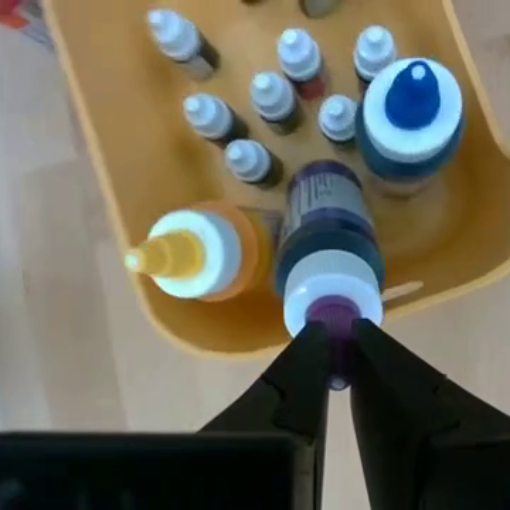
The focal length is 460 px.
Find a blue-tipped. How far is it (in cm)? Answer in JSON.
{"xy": [412, 97], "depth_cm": 12.4}
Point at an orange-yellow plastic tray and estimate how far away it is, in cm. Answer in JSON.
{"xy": [459, 233], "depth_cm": 20.5}
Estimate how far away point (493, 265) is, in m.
0.153
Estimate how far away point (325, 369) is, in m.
0.078
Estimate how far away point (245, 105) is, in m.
0.234
